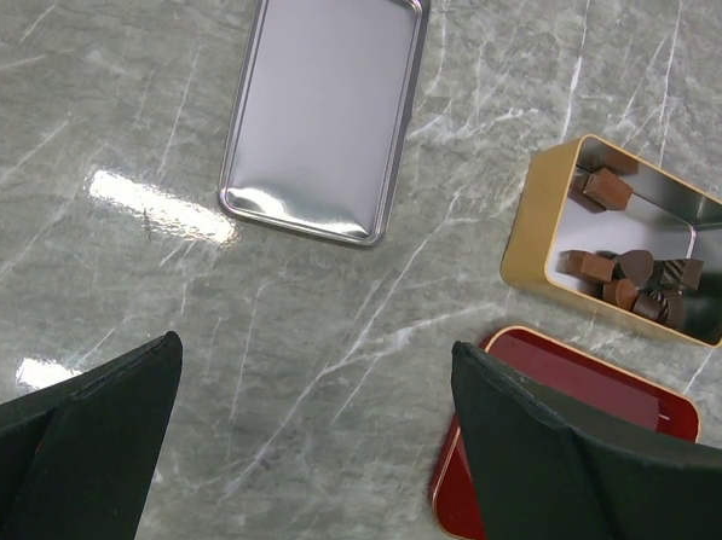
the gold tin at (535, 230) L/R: right
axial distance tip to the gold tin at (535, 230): 18.1 centimeters
